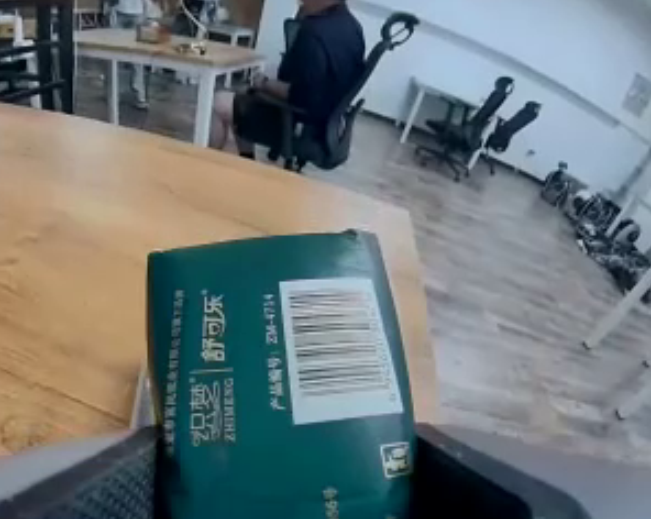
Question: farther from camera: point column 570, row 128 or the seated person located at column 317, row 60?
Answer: Point column 570, row 128

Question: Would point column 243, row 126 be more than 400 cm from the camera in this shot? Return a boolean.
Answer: False

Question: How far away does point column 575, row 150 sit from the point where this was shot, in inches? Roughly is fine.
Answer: About 166 in

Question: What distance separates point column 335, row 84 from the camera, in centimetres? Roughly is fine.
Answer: About 136 cm

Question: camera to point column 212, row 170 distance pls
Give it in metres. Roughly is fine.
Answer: About 0.42 m

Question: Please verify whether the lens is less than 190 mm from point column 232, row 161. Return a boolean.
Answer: False

